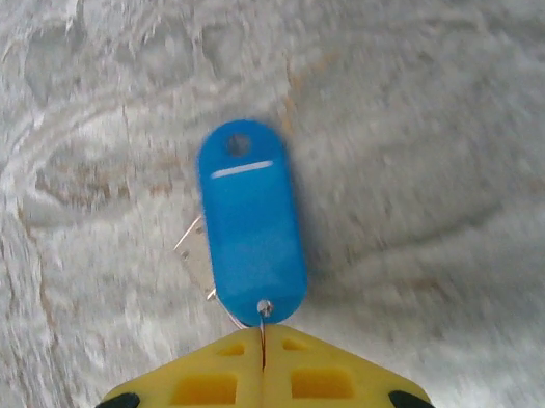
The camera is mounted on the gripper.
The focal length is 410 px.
At what distance from the camera does the blue tag at (250,220) appear, in mm?
=> Approximately 95 millimetres
Is the spot at pixel (47,4) in excess of 200 millimetres from the lens? (yes/no)
=> No
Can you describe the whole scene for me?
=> A blue plastic key tag lies on a grey, marbled surface with some brownish streaks. A flat piece of metal sticks out from under its left side. The tips of a yellow gripper meet at the bottom of the view, right by the tag's ring end.
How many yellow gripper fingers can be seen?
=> Two fingers
Taking 200 millimetres as the threshold, is the spot at pixel (107,19) beyond it from the camera? (yes/no)
=> No
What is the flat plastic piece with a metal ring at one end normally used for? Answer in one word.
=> Labelling
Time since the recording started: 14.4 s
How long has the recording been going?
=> The recording has been going for 14.4 seconds.
